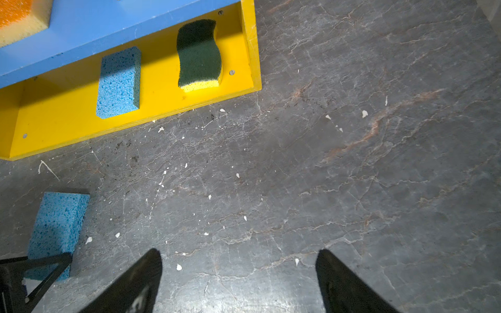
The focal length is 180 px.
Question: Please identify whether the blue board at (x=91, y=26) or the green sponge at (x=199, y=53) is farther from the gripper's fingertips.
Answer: The green sponge

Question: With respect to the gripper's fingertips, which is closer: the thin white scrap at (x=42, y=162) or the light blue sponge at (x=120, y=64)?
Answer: The light blue sponge

